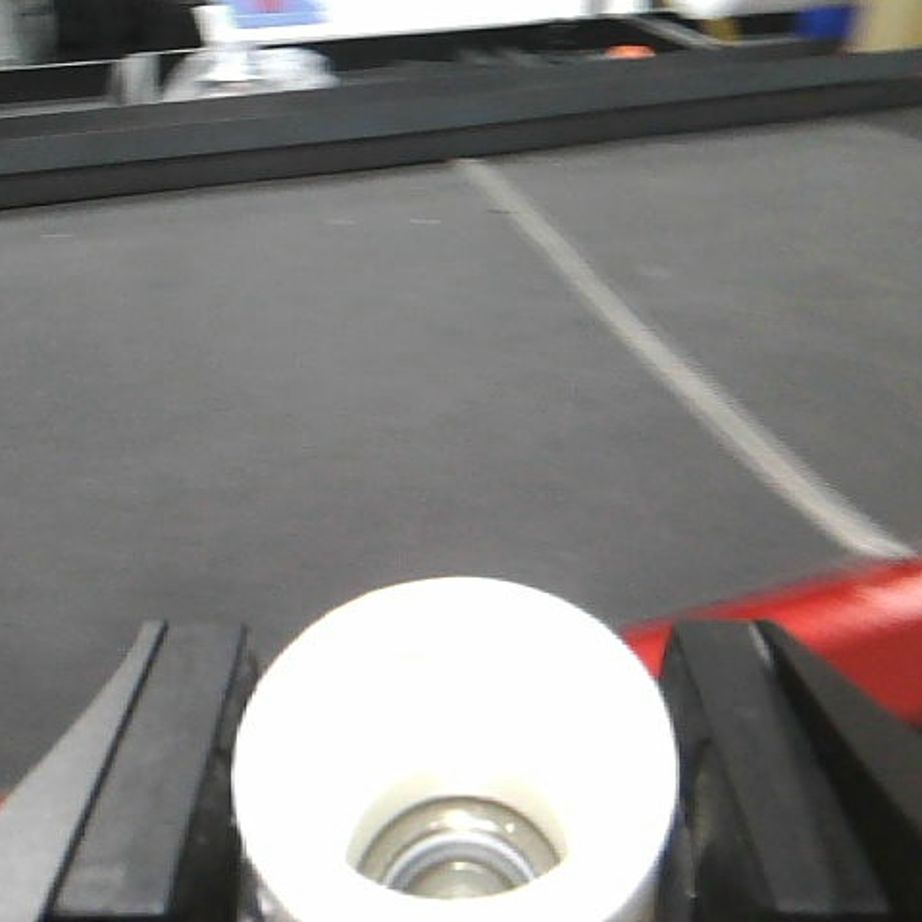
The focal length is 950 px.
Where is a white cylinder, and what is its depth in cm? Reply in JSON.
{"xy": [480, 690], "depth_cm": 11.4}
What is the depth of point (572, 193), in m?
1.149
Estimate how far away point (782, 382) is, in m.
0.729
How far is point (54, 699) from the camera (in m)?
0.456
